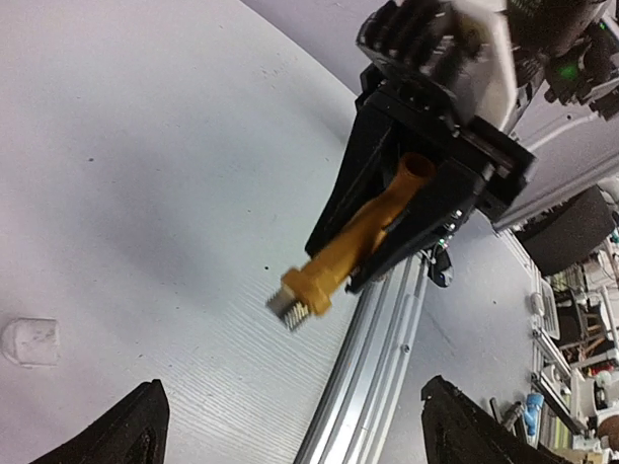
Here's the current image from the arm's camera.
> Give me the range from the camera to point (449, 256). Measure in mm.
572 mm
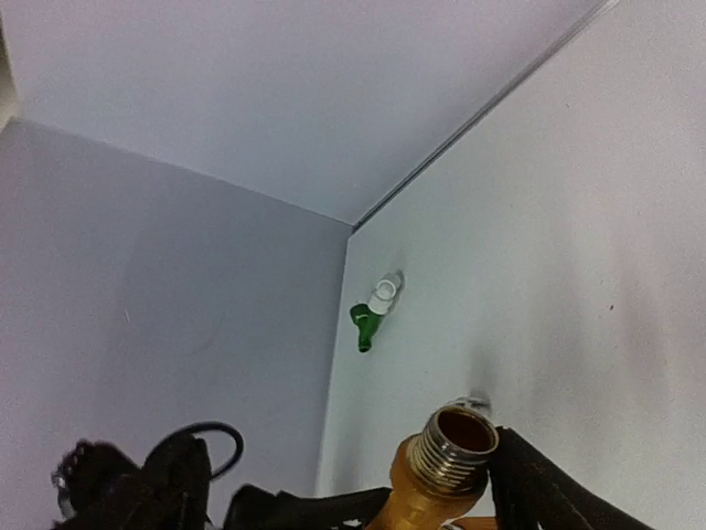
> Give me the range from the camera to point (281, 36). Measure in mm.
505 mm
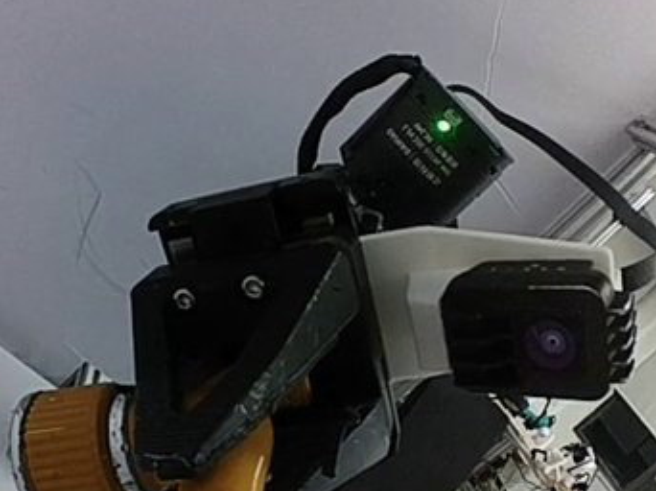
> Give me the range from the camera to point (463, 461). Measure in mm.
1631 mm
